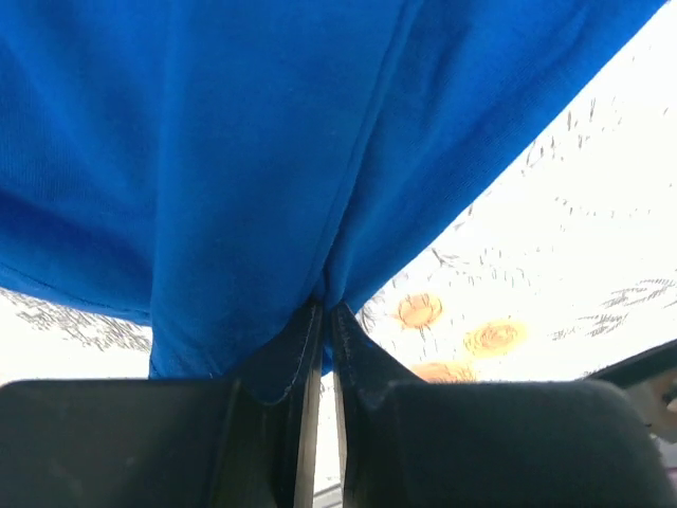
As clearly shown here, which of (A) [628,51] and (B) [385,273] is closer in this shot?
(A) [628,51]

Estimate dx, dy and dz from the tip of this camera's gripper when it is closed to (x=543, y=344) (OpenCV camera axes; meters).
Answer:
(0.091, 0.018, 0.024)

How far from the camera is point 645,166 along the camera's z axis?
112mm

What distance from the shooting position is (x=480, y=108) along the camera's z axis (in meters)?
0.103

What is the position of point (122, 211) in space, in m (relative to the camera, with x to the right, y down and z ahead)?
(-0.063, -0.014, 0.124)

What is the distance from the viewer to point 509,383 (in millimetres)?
34

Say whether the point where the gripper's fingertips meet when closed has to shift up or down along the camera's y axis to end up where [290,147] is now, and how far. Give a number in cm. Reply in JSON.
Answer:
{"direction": "up", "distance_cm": 4.6}

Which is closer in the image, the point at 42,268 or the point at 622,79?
the point at 622,79

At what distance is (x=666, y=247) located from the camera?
0.134m

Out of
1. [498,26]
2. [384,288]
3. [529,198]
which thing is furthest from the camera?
[384,288]

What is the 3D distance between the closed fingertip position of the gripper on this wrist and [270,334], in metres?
0.022

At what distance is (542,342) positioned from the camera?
0.563ft

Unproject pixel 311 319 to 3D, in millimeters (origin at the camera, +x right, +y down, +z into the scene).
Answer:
(-5, 18, 121)

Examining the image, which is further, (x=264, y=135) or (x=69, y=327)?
(x=69, y=327)

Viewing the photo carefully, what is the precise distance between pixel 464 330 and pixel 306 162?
0.321 feet

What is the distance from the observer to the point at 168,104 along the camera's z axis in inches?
3.96

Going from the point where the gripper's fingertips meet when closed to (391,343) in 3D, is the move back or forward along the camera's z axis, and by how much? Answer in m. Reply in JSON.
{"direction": "forward", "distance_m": 0.021}

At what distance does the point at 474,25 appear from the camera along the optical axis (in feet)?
0.287

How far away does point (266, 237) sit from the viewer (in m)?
0.122

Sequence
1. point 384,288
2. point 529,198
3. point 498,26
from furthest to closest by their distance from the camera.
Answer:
point 384,288
point 529,198
point 498,26

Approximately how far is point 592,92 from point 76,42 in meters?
0.121

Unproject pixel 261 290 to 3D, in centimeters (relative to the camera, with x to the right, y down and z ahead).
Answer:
(-2.2, 1.0, 13.2)

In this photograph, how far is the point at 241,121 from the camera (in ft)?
0.335

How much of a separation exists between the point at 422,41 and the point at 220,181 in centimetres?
6.1

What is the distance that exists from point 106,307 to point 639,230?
0.576 ft

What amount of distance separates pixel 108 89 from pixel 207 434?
9.9 centimetres

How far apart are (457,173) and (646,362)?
157mm
